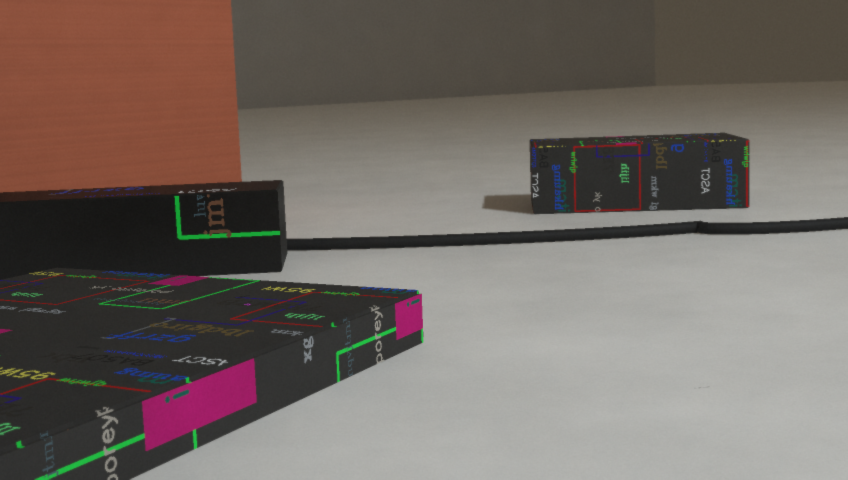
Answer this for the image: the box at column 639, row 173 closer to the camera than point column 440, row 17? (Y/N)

Y.

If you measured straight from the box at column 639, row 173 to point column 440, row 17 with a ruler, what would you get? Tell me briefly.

Best guess: 395 cm.

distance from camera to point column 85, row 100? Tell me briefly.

The depth is 67 cm.

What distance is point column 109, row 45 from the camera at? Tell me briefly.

Point column 109, row 45 sits about 68 cm away.

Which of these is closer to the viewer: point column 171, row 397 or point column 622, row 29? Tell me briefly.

That's point column 171, row 397.

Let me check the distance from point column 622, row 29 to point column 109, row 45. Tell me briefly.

Roughly 489 cm in a straight line.

